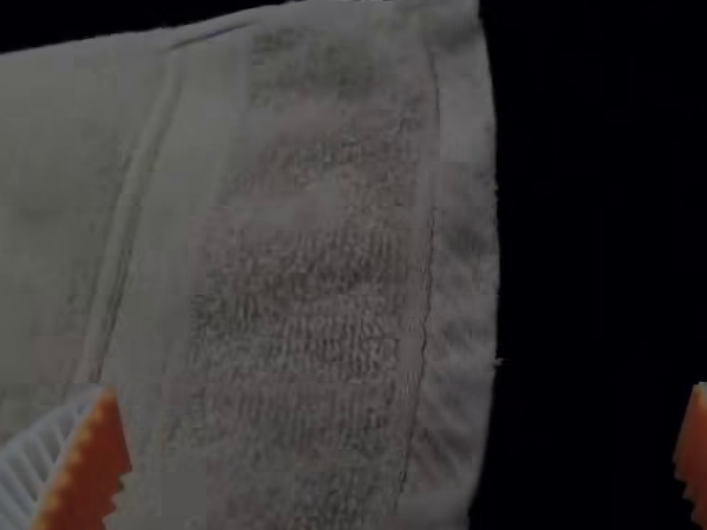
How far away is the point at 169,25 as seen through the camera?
0.204m

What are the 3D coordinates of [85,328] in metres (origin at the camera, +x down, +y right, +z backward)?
(0.014, -0.061, -0.161)

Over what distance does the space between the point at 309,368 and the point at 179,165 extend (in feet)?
0.205

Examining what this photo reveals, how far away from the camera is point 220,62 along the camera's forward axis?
186 mm

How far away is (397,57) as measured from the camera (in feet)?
0.558

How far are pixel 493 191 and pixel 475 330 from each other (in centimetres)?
2.9

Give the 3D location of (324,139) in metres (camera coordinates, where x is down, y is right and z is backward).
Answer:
(-0.028, -0.007, -0.166)

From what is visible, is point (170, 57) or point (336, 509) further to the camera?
point (170, 57)

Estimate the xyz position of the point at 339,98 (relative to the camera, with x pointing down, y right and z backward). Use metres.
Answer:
(-0.038, -0.003, -0.170)

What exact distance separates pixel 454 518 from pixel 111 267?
0.094 meters

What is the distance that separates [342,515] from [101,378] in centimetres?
6.2

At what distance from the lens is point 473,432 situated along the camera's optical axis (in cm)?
12.9

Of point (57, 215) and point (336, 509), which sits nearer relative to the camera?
point (336, 509)

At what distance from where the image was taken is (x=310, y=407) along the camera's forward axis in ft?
0.455

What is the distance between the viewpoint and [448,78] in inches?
6.46

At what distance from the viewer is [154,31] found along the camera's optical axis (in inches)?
7.99

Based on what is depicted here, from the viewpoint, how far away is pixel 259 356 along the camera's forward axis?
5.76 inches

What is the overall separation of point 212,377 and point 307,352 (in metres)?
0.020

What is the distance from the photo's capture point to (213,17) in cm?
20.0

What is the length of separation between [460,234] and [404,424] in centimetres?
3.8
